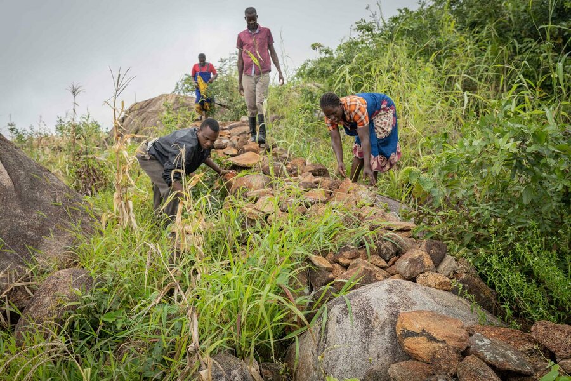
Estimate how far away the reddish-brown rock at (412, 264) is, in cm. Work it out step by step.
Endpoints: (395, 271), (430, 257)
Actual size ≈ 22.9 cm
Apparent size = √((430 - 395)² + (271 - 257)²) = 38 px
Focal length ≈ 460 px
Depth = focal length · actual size / apparent size = 460 · 22.9 / 38 = 277.2 cm
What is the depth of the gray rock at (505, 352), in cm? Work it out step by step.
Endpoints: (469, 339), (534, 373)
Actual size ≈ 29.8 cm
Apparent size = √((534 - 469)² + (373 - 339)²) = 73 px
Depth = focal length · actual size / apparent size = 460 · 29.8 / 73 = 187.8 cm
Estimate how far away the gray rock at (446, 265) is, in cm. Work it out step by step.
Endpoints: (453, 256), (443, 275)
Actual size ≈ 12.8 cm
Apparent size = √((453 - 443)² + (275 - 256)²) = 21 px
Depth = focal length · actual size / apparent size = 460 · 12.8 / 21 = 280.4 cm
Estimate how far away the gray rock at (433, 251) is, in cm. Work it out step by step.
Endpoints: (423, 240), (441, 262)
Actual size ≈ 18.2 cm
Apparent size = √((441 - 423)² + (262 - 240)²) = 28 px
Depth = focal length · actual size / apparent size = 460 · 18.2 / 28 = 299.0 cm
